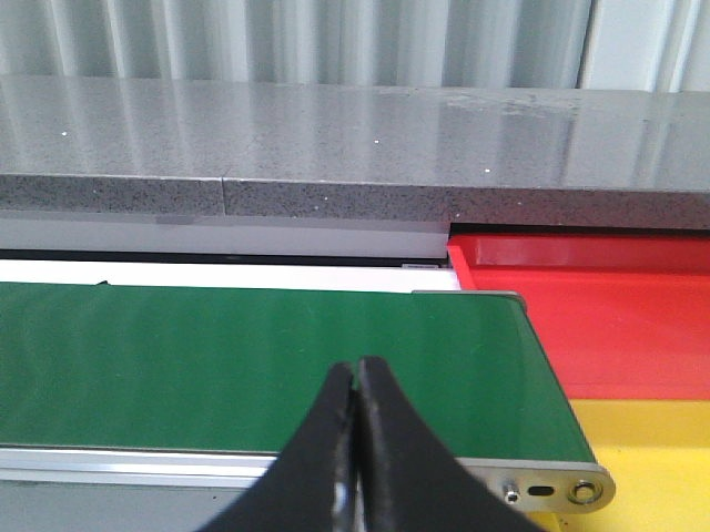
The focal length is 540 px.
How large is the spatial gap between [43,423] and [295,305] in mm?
154

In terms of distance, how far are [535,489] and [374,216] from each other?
0.321m

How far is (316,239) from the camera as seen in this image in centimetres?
55.6

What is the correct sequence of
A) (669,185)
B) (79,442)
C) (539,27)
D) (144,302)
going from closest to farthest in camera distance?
(79,442) < (144,302) < (669,185) < (539,27)

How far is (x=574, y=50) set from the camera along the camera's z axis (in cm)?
101.6

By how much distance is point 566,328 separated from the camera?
454mm

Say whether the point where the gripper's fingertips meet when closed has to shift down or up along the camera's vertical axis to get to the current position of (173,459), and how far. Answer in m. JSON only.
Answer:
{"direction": "down", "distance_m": 0.061}

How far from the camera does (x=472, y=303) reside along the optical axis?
0.364 m

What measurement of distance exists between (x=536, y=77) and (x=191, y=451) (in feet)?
3.266

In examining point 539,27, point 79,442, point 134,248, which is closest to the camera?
point 79,442

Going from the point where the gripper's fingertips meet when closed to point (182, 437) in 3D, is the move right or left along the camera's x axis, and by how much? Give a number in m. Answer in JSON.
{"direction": "left", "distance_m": 0.083}

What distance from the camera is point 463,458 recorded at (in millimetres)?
245

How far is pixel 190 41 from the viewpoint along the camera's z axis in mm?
1047

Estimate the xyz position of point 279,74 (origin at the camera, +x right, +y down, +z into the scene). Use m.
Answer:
(-0.158, -0.357, 1.084)

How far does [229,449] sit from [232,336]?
90 mm

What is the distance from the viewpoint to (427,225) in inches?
21.02

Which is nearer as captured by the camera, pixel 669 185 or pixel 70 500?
pixel 70 500

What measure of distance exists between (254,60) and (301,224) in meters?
0.636

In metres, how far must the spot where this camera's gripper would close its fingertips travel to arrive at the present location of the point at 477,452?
0.153

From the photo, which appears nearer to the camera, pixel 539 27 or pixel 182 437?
pixel 182 437

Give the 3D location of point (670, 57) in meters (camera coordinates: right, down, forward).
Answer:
(0.568, -0.359, 0.997)

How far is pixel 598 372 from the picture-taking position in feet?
1.317

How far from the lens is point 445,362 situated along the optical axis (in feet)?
1.008

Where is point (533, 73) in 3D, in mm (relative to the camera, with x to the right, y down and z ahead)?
(333, -345, 1043)

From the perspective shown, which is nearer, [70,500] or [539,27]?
[70,500]

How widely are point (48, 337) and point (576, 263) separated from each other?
1.493ft

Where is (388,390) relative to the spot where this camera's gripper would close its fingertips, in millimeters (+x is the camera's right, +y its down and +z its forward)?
(5, -7, -20)
